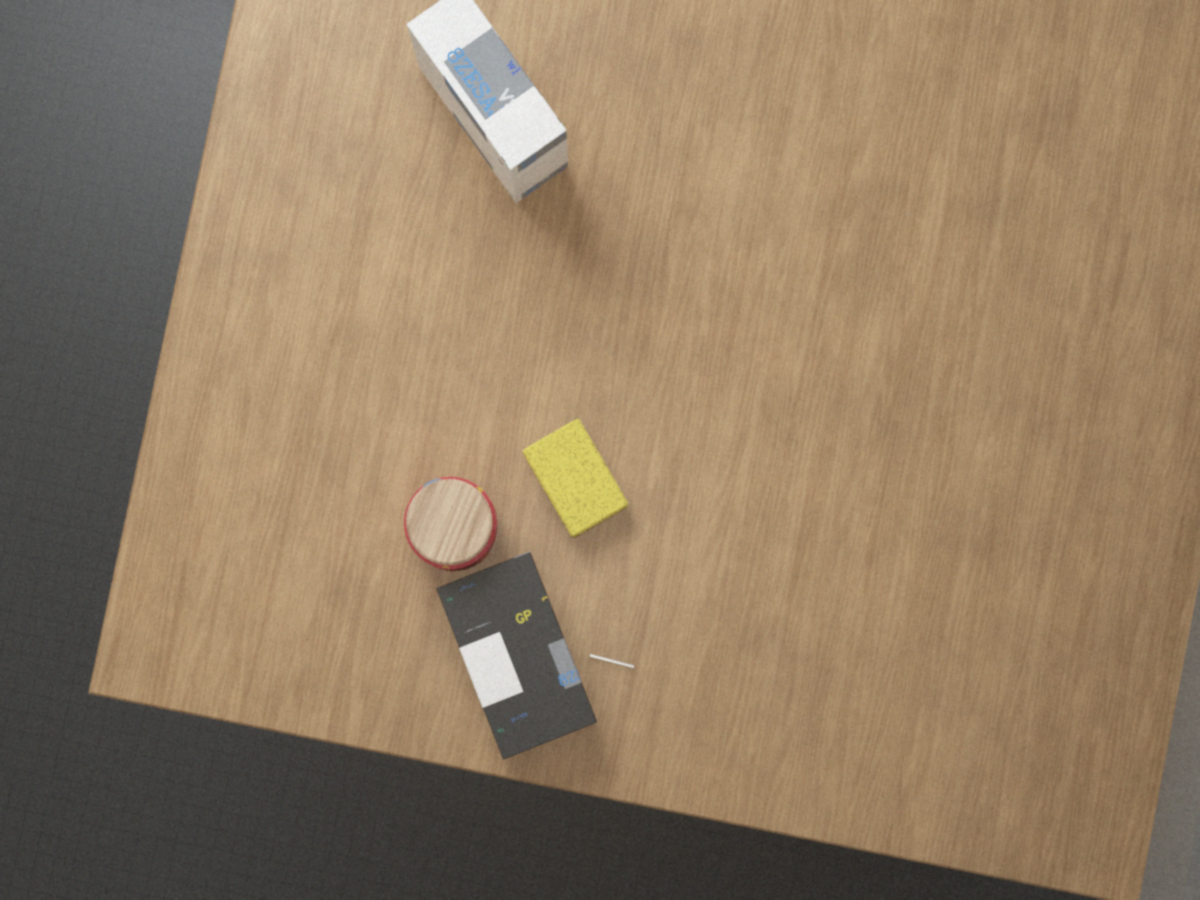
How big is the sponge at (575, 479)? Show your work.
True span ~ 9.4 cm
Opposite edges: (549, 434), (601, 522)
Span in the image = sqrt((601 - 549)**2 + (522 - 434)**2) = 102 px
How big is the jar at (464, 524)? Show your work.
True span ~ 8.4 cm
Opposite edges: (404, 524), (498, 524)
Span in the image = 498 - 404 = 94 px
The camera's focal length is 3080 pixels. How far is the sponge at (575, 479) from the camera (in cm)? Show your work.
Depth = focal length * true span / span in the image = 3080 * 9.4 / 102 = 283.8 cm
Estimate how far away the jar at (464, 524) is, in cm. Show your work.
Depth = focal length * true span / span in the image = 3080 * 8.4 / 94 = 275.2 cm
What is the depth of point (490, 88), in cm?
268.2
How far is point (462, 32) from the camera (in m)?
2.69
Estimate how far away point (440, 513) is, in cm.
275.9
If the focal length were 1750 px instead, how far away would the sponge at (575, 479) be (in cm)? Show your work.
Depth = focal length * true span / span in the image = 1750 * 9.4 / 102 = 161.3 cm
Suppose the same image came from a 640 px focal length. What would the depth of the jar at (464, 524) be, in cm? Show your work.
Depth = focal length * true span / span in the image = 640 * 8.4 / 94 = 57.2 cm
